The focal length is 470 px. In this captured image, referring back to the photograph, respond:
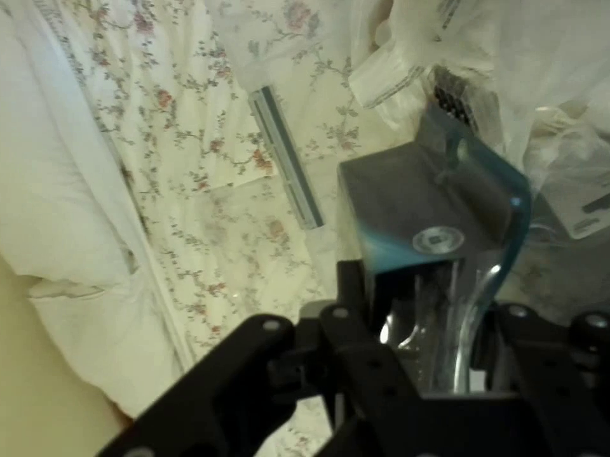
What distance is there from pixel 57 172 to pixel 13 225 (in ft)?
0.80

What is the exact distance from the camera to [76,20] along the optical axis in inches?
33.71

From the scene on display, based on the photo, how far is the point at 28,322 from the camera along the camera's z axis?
1.41 m

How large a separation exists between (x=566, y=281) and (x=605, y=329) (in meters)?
0.40

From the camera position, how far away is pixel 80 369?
1.39 m

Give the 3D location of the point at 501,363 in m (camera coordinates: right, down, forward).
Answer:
(0.047, 0.033, 0.110)

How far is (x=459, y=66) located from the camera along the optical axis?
33.4cm

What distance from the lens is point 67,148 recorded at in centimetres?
103.2

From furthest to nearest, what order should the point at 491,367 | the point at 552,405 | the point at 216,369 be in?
the point at 491,367, the point at 216,369, the point at 552,405

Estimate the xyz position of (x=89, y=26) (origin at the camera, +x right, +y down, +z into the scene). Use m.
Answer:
(-0.381, -0.358, 0.839)

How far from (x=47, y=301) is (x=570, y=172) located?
1362 mm

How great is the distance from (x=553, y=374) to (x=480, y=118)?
0.28 meters

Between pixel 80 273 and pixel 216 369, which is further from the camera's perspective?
pixel 80 273

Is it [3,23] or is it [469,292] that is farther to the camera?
[3,23]

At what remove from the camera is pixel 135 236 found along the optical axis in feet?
3.57

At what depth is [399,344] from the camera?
14.3 centimetres

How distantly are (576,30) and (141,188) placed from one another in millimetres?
873

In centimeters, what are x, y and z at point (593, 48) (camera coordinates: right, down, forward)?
(18.9, -11.8, 30.1)

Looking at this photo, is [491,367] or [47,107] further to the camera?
[47,107]

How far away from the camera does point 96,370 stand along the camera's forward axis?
1.35m

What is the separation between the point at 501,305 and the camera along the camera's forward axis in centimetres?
12.8

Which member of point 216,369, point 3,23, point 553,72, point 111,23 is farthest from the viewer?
point 3,23

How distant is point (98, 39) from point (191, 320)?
2.050ft
